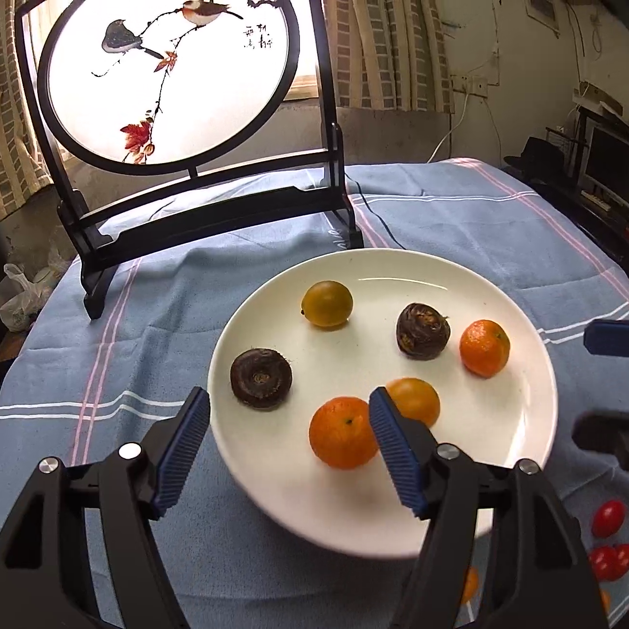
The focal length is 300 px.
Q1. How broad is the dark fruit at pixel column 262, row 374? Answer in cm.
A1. 4.2 cm.

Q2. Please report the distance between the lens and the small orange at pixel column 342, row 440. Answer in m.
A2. 0.149 m.

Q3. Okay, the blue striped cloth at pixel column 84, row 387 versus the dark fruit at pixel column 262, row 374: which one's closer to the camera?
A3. The dark fruit.

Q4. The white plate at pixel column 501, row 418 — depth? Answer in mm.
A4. 164 mm.

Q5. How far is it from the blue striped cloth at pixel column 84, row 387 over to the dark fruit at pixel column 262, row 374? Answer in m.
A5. 0.188 m.

